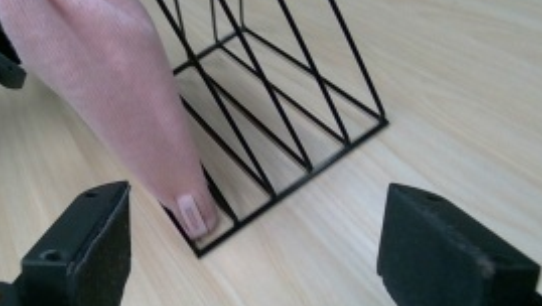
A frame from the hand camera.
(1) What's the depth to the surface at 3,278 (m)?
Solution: 0.302
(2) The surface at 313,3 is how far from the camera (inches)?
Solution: 16.5
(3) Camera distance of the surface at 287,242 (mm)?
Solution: 271
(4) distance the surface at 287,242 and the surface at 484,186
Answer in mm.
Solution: 117
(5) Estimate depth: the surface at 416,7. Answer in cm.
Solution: 38.5
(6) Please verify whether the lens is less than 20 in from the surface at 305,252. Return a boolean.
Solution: true
